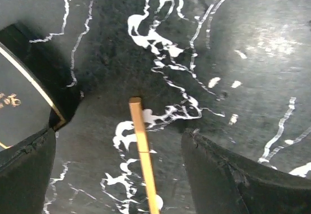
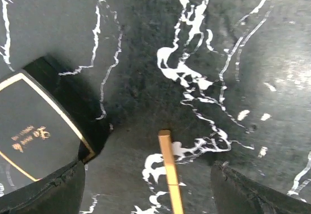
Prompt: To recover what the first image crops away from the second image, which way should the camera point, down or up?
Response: up

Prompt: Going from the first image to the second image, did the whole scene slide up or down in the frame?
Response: down

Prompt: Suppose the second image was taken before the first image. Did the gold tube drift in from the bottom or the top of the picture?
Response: the bottom

